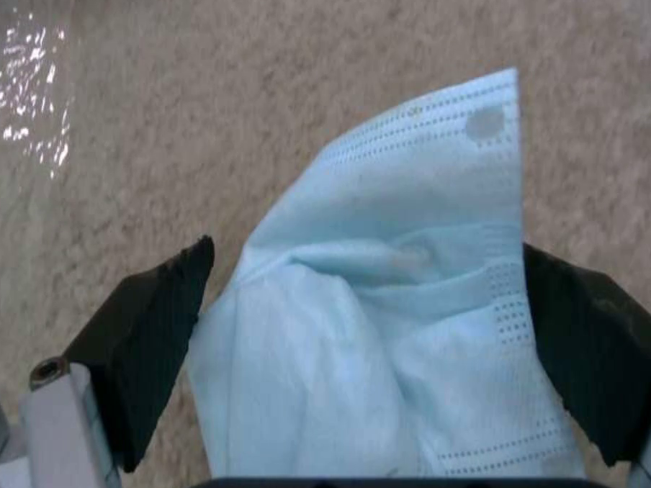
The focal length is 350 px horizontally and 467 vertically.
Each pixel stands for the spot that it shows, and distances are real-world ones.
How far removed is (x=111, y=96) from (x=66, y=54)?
0.031 meters

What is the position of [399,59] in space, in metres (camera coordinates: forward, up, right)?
(0.155, 0.061, 0.033)

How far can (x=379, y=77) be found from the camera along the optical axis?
6.05 inches

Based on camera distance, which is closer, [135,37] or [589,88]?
[589,88]

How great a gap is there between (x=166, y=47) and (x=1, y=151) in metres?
0.077

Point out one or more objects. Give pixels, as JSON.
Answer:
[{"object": "mask", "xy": [387, 294]}]

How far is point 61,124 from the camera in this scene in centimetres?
15.8

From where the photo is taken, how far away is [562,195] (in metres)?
0.128

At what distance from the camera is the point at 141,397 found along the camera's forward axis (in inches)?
3.22

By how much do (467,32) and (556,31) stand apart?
0.117ft

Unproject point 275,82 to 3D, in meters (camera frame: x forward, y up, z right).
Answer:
(0.158, 0.054, -0.022)

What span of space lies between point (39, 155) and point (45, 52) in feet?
0.138

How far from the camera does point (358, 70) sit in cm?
15.6

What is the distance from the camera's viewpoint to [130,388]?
0.254 ft

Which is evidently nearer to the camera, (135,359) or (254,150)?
(135,359)

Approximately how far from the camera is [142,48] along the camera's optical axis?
0.551 ft

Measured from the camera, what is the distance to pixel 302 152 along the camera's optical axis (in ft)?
0.486
